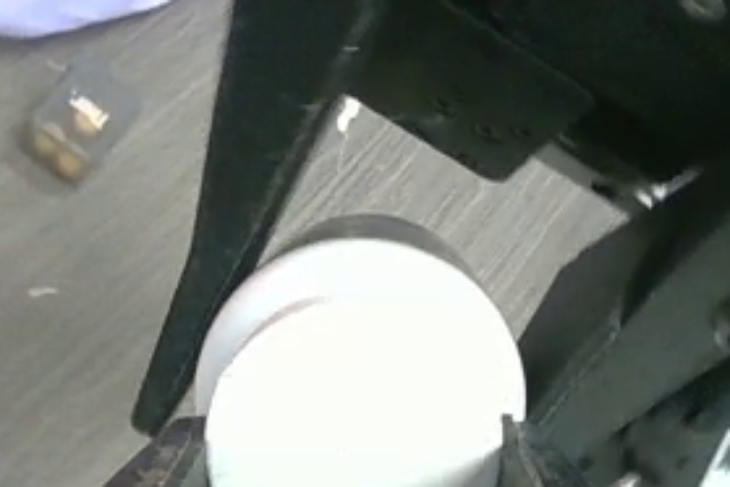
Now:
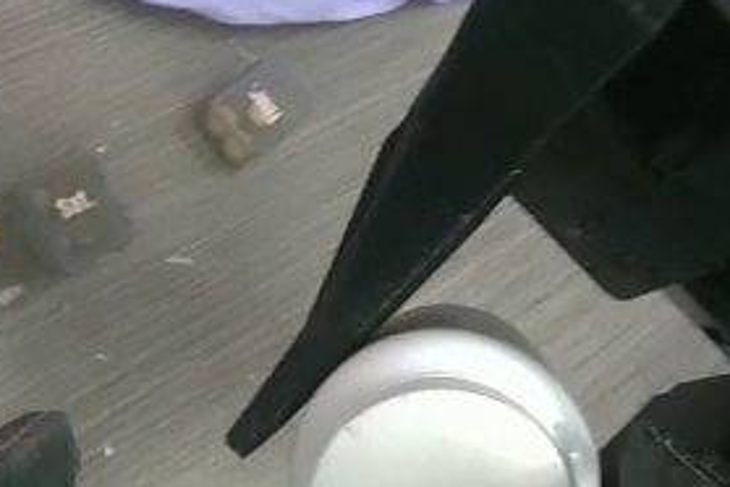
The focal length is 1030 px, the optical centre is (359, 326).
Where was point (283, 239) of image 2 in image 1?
[145, 244]
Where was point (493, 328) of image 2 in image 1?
[375, 223]
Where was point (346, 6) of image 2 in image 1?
out of view
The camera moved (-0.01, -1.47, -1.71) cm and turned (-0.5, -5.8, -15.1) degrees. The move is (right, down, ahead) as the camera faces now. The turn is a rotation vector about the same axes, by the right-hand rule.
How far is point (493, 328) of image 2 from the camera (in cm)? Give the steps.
In image 1: (375, 223)
Lens distortion: small
With the camera's turn undone = (375, 223) rotated by (0.5, 5.8, 15.1) degrees = (506, 235)
Disparity in y = 235 - 328 = -93 px
Pixels from centre = 235 - 326 = -91 px
Depth = (focal length * move down - pixels from centre * move ahead) / disparity = (1030 * (-1.47) - (-91) * (-1.71)) / (-93) = (-1514.1 - 155.61) / (-93) = -1669.71 / (-93) = 18.0 cm
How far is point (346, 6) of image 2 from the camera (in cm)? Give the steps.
In image 1: out of view, so can't triangulate
Depth by eye ≈ 42.6 cm
